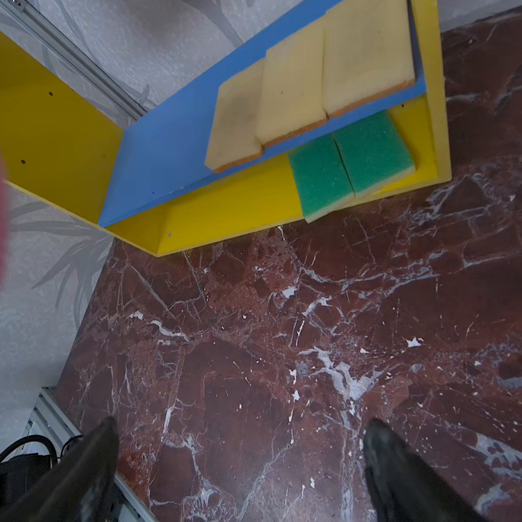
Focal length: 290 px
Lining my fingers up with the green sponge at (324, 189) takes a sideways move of twelve centimetres right.
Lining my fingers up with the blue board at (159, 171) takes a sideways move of eleven centimetres left.
